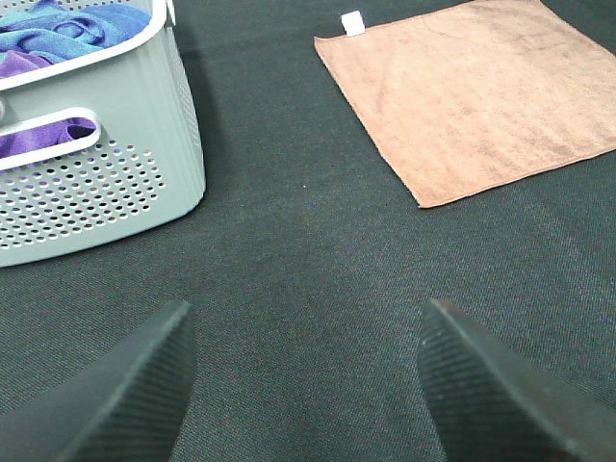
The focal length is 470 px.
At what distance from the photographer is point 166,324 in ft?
0.331

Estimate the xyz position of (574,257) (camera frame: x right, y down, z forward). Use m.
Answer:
(0.232, 0.041, 0.416)

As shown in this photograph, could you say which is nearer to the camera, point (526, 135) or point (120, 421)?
point (120, 421)

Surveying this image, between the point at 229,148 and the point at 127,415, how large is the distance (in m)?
0.470

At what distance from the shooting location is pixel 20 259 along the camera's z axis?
0.432m

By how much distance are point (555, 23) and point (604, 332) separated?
464 millimetres

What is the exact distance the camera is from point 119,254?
44.8 centimetres

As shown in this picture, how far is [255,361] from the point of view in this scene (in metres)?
0.372

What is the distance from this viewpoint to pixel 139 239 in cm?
45.8

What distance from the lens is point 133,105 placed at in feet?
1.179

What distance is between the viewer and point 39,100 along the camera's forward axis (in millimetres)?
328

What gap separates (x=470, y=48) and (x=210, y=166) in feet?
1.239

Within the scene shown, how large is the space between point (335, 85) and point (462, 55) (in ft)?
0.572

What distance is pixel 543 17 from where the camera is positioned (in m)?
0.666

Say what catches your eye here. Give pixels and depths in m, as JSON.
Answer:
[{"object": "towel", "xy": [472, 91], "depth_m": 0.573}]

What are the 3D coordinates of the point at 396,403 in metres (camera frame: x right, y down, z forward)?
(0.065, 0.140, 0.345)

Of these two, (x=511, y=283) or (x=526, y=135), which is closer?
(x=511, y=283)

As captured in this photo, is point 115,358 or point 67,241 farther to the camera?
point 67,241
